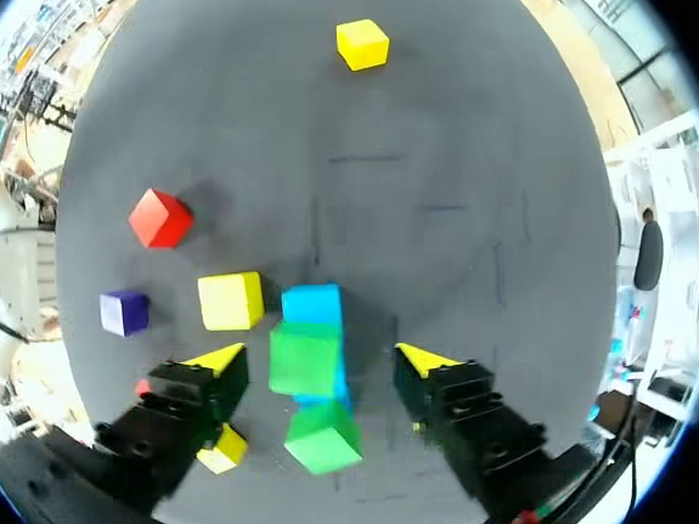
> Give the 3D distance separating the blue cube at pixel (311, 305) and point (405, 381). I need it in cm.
6.3 centimetres.
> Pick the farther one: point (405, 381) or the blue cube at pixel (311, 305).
The blue cube at pixel (311, 305).
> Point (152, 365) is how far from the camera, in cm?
15.9 centimetres.
